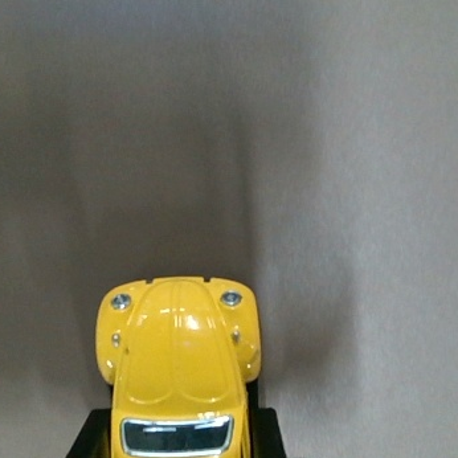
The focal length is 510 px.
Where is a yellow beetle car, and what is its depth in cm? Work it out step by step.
Position in the image: (178, 336)
Opposite edges: (111, 418), (248, 418)
Apparent size = 248 - 111 = 137 px
True size ≈ 3.3 cm
Depth = focal length × true size / apparent size = 510 × 3.3 / 137 = 12.3 cm
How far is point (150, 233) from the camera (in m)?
0.155
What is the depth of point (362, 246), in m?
0.155
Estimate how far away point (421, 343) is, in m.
0.159
